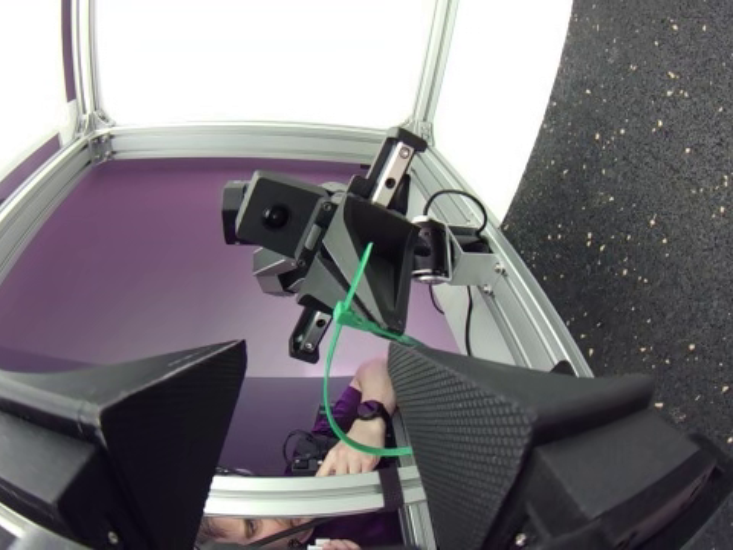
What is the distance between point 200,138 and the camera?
0.630 metres

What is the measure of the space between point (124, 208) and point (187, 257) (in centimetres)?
81.7

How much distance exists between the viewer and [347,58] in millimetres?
617

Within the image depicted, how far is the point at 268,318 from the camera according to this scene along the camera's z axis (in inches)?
64.09

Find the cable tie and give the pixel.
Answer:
(342, 313)

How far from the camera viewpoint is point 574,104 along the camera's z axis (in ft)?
1.020

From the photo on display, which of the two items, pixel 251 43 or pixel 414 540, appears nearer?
pixel 414 540

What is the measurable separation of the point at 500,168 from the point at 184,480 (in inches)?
21.06

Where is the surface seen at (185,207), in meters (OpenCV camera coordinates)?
(-1.284, -0.483, 2.207)

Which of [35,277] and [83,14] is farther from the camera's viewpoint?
[35,277]

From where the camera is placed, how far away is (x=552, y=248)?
0.379m

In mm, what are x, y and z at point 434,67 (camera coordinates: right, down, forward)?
(155, -427, 626)

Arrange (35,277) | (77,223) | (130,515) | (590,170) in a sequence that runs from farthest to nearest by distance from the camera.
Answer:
(77,223) > (35,277) > (590,170) > (130,515)

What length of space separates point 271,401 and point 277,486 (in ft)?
4.363

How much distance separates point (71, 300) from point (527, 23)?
6.872 feet

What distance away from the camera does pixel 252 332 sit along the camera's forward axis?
5.071 feet

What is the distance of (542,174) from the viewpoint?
1.261ft

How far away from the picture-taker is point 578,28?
0.883ft
